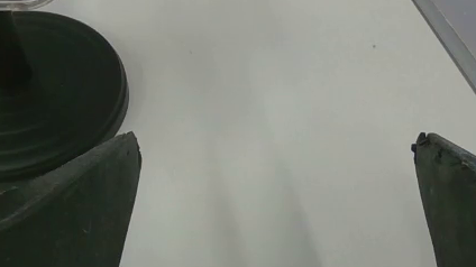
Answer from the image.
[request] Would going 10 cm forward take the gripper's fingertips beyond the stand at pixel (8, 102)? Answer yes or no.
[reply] yes
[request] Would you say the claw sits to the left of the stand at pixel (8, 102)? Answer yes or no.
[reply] no
